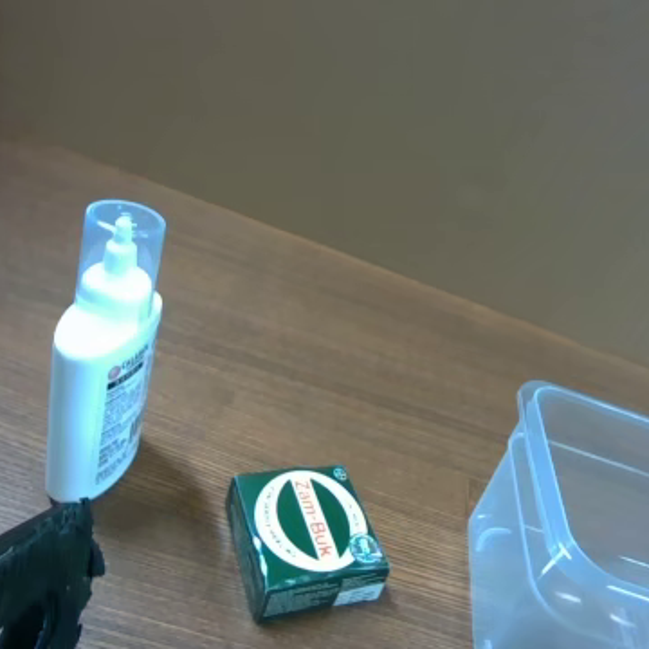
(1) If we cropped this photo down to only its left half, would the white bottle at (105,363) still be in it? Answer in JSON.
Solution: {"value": "yes"}
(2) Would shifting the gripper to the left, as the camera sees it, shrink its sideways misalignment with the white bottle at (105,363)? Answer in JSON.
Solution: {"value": "yes"}
